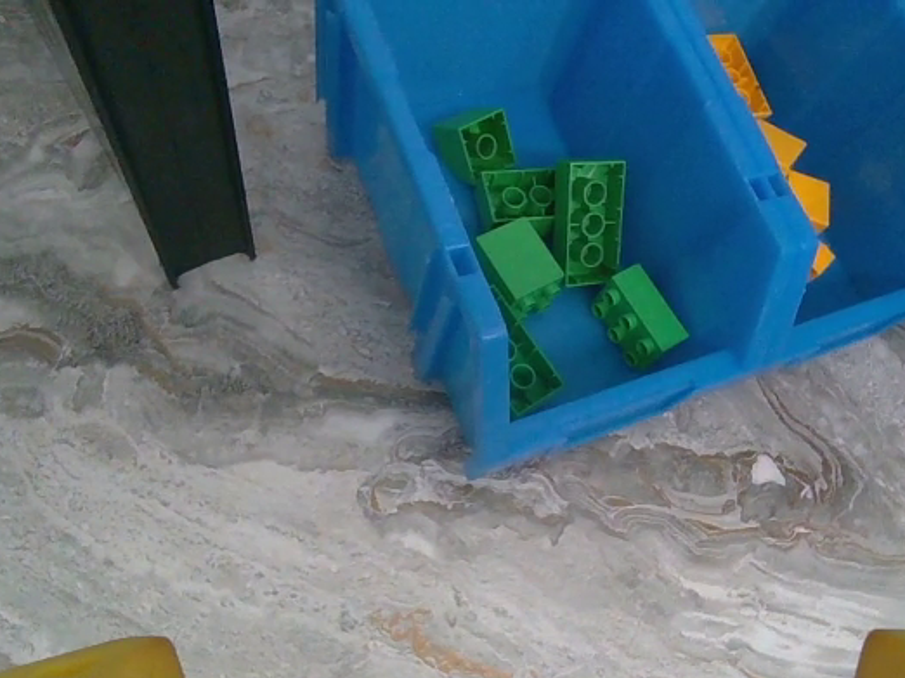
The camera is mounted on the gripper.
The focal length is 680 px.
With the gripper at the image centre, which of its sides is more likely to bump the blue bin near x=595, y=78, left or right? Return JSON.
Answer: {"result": "right"}
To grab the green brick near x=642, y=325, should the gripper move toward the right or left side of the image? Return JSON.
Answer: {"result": "right"}
